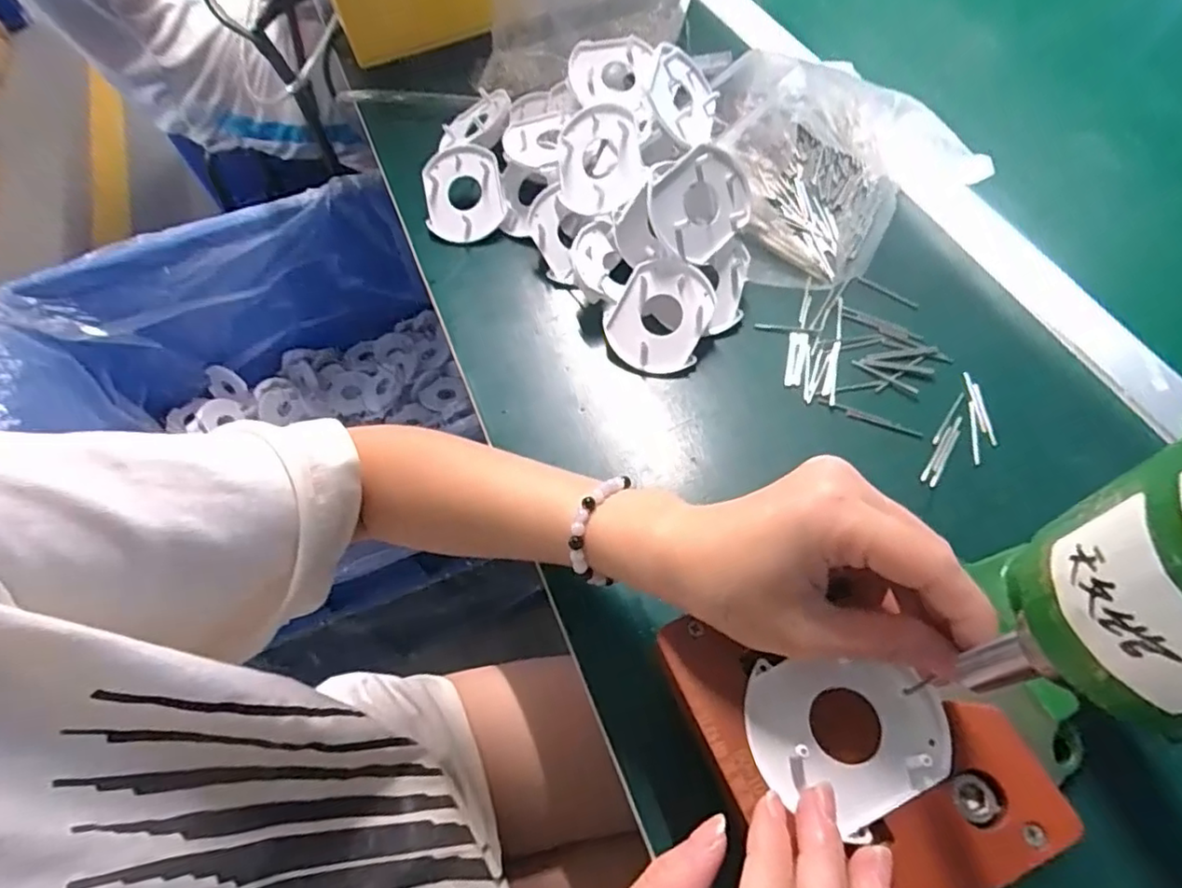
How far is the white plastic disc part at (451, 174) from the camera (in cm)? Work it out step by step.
Edge pixels: (466, 143), (466, 244)
Physical size ≈ 7.5 cm
Size in pixels = 244 − 143 = 101 px
Focal length ≈ 610 px
Distance from the camera = focal length × physical size / size in pixels = 610 × 7.5 / 101 = 45.3 cm
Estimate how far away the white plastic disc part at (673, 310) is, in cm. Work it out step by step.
Edge pixels: (659, 258), (659, 375)
Physical size ≈ 7.4 cm
Size in pixels = 375 − 258 = 117 px
Distance from the camera = focal length × physical size / size in pixels = 610 × 7.4 / 117 = 38.6 cm
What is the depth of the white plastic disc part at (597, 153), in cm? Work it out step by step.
Edge pixels: (602, 103), (602, 215)
Physical size ≈ 7.4 cm
Size in pixels = 215 − 103 = 112 px
Distance from the camera = focal length × physical size / size in pixels = 610 × 7.4 / 112 = 40.3 cm
